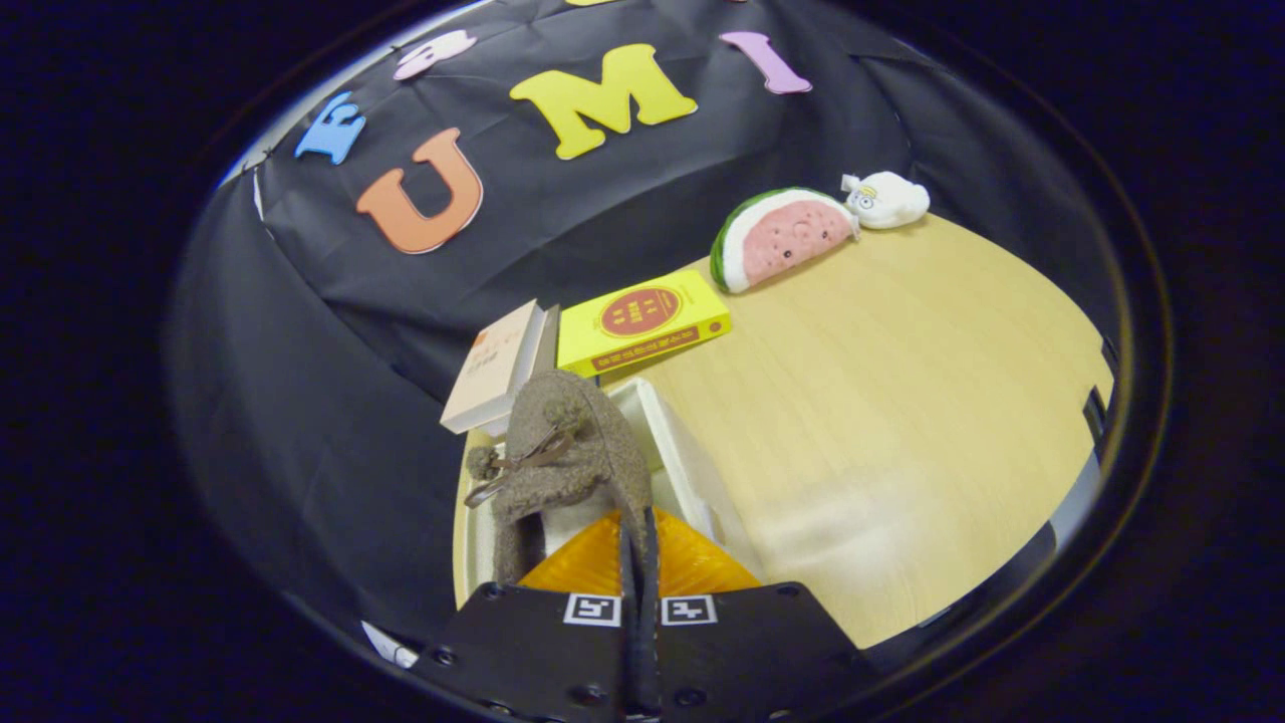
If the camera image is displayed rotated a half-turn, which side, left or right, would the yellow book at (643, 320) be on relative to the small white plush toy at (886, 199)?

right

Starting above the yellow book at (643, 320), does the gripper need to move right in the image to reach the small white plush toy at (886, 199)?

yes

